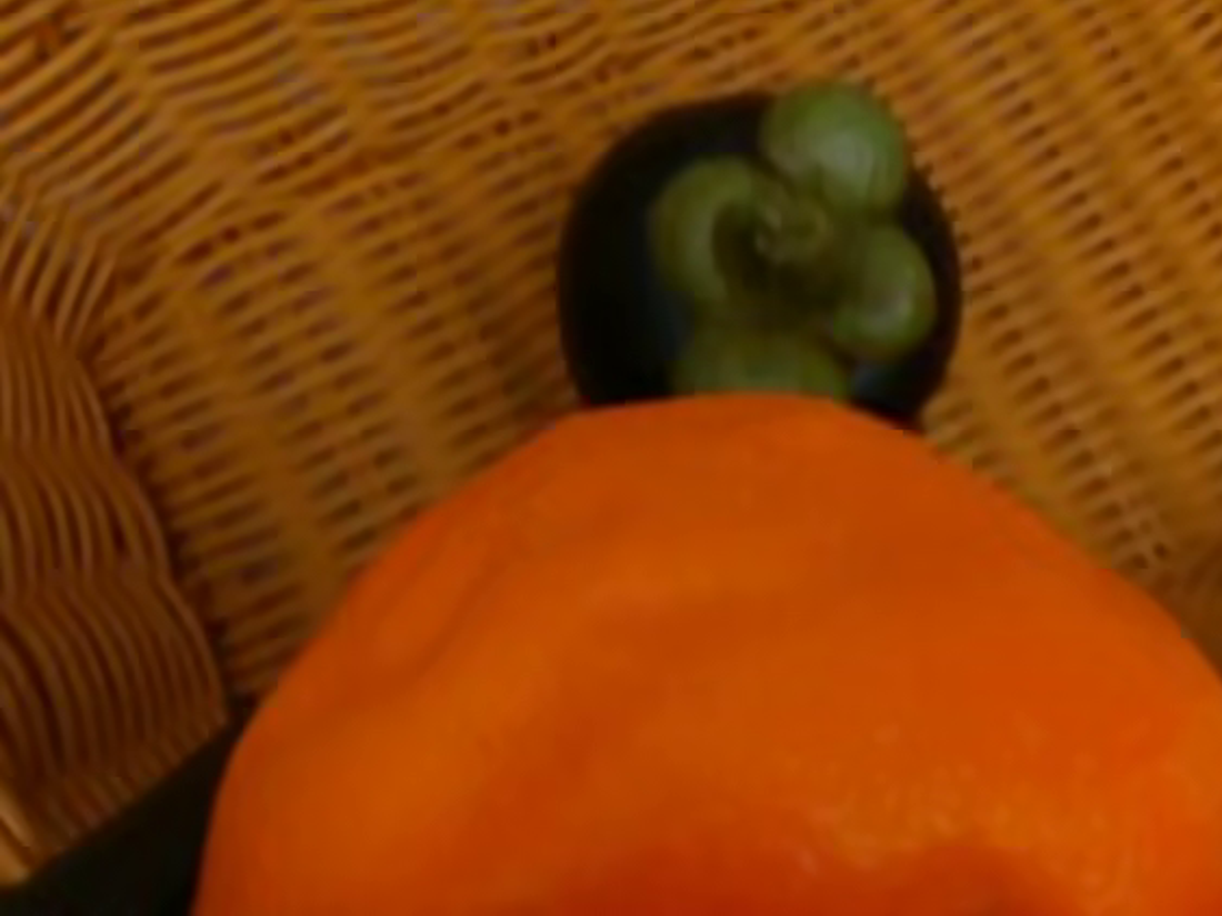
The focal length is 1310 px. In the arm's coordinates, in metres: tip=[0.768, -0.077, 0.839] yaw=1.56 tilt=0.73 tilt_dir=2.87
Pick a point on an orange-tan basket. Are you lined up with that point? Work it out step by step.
Orange-tan basket: pixel (1168, 281)
Spot straight below the gripper: (598, 755)
Gap right in the image ≈ 0.105 m
Gap up in the image ≈ 0.086 m
Image right, in the arm's axes = (cos(yaw), sin(yaw)) = (cos(1.56), sin(1.56)) = (0.011, 1.000)
Image up, in the arm's axes = (-sin(yaw), cos(yaw)) = (-1.000, 0.011)
Move = gap right × image right + gap up × image up = 0.105 × (0.011, 1.000) + 0.086 × (-1.000, 0.011) = (-0.085, 0.106) m
Goal = tip + move = (0.768, -0.077) + (-0.085, 0.106) = (0.683, 0.029) m
Distance to move = √((-0.085)² + 0.106²) = 0.136 m
Lined up (within 0.02 m)? 0.136 ≥ 0.02, so no
